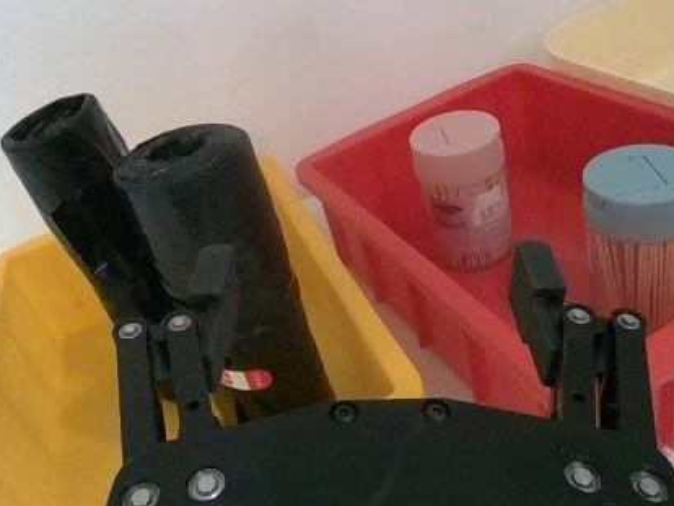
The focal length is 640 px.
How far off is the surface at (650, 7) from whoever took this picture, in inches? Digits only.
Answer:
20.3
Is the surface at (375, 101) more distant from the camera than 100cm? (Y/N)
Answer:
N.
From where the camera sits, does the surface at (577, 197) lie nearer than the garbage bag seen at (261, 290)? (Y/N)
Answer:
N.
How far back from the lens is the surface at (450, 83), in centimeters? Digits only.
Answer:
51.1
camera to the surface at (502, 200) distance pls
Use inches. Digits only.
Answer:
14.8
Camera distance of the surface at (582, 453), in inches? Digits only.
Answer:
4.4
